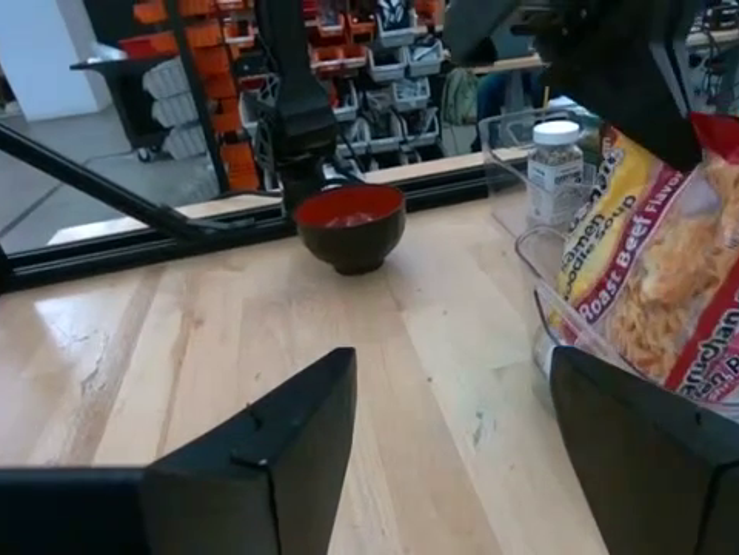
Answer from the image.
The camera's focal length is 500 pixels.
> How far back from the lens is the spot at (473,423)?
32.3 cm
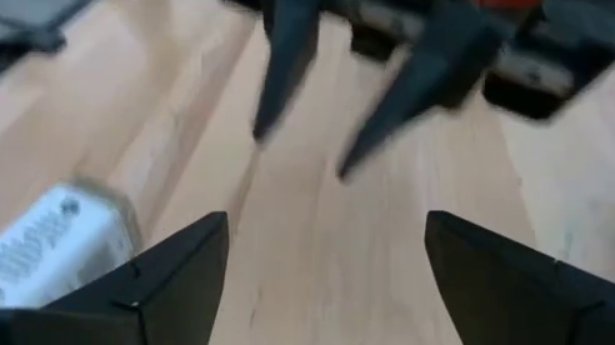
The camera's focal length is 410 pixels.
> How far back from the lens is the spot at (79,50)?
36.2 cm
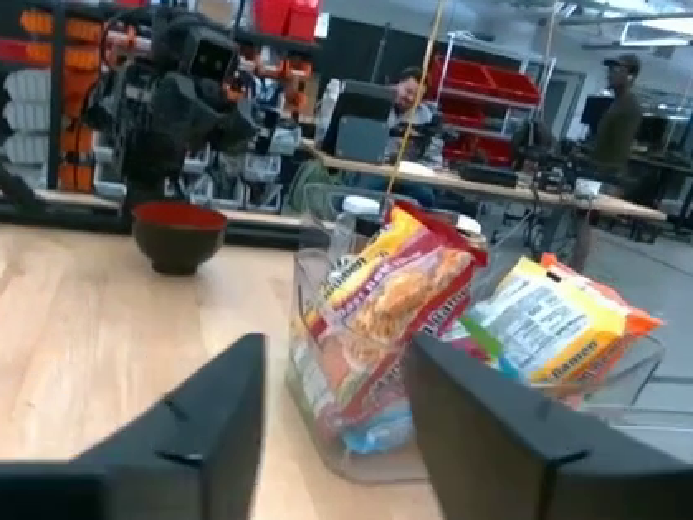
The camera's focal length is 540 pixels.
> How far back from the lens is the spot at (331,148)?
245.3 cm
